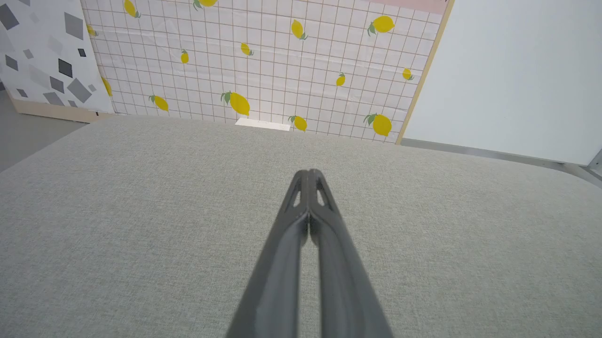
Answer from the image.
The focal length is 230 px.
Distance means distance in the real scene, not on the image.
Q: How far is the spot at pixel [308, 120] away from the spot at pixel [354, 188]? Answer in a sentence.
A: The distance separating the spot at pixel [308, 120] and the spot at pixel [354, 188] is roughly 0.629 metres.
Q: distance camera the spot at pixel [463, 165]
Answer in a sentence.
A: Judging by eye, the spot at pixel [463, 165] is 0.399 metres from the camera.
Q: Estimate the extra distance from the camera to the spot at pixel [178, 65] compared with the spot at pixel [116, 126]. Answer in a sentence.
A: With the spot at pixel [116, 126] set to zero depth, the spot at pixel [178, 65] sits at 0.434 metres.
